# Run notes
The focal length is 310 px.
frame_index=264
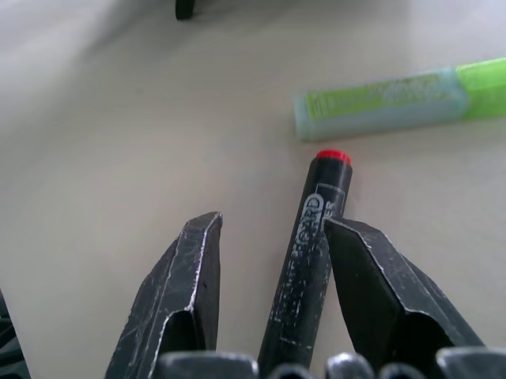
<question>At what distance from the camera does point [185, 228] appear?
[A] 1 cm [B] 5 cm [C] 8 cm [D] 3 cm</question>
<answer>C</answer>
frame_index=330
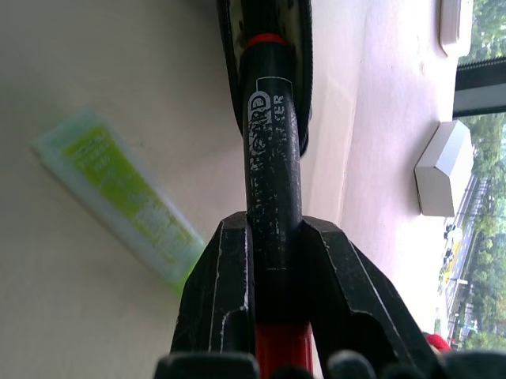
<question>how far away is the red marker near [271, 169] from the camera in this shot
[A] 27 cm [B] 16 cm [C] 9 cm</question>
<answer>C</answer>
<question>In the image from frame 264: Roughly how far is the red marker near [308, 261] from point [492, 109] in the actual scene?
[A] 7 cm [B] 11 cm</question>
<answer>B</answer>
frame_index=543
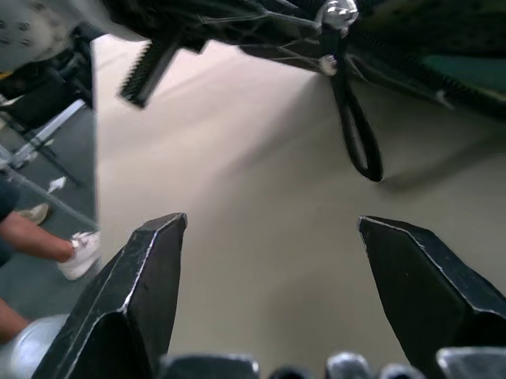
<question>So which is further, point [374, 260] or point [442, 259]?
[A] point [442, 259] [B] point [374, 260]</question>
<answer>B</answer>
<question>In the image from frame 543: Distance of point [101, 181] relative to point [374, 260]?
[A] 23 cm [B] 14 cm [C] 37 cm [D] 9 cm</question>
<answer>A</answer>
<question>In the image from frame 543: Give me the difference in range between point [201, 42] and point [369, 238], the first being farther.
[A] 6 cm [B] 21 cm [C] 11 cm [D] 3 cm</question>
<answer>A</answer>
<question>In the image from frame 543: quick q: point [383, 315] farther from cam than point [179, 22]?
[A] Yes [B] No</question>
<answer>B</answer>
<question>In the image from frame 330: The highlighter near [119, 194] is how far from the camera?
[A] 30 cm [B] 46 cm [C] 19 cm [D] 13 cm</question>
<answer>D</answer>
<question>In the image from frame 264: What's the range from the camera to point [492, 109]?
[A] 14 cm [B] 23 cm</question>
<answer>A</answer>
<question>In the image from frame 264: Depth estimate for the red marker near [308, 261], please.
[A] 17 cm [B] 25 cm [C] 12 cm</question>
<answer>C</answer>
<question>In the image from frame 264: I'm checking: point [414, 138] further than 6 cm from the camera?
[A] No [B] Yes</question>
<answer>B</answer>
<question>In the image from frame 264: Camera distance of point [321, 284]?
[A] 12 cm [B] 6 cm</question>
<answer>A</answer>
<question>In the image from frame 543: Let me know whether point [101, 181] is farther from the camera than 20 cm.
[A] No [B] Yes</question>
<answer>B</answer>
